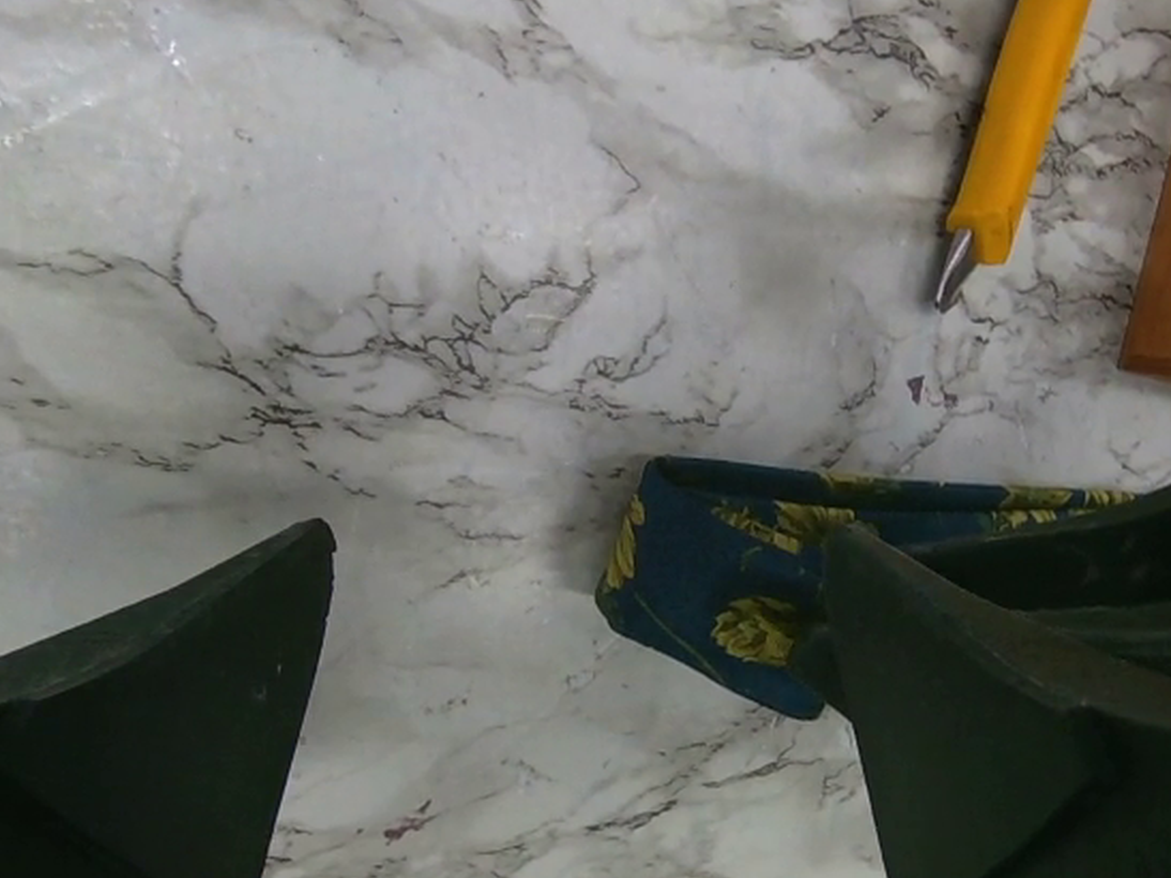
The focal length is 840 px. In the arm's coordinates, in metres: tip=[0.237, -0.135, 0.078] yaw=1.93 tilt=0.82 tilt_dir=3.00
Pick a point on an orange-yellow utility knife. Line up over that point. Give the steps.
Orange-yellow utility knife: at (1032, 78)
Where the gripper would land: (464, 470)
Error right in the image ≈ 0.165 m
Error up in the image ≈ 0.105 m
Image right, in the arm's axes = (cos(yaw), sin(yaw)) = (cos(1.93), sin(1.93)) = (-0.352, 0.936)
Image up, in the arm's axes = (-sin(yaw), cos(yaw)) = (-0.936, -0.352)
Move = error right × image right + error up × image up = 0.165 × (-0.352, 0.936) + 0.105 × (-0.936, -0.352) = (-0.156, 0.117) m
Goal = tip + move = (0.237, -0.135) + (-0.156, 0.117) = (0.081, -0.018) m
Distance to move = √((-0.156)² + 0.117²) = 0.195 m
Lined up before the move (within 0.02 m)? 0.195 ≥ 0.02, so no
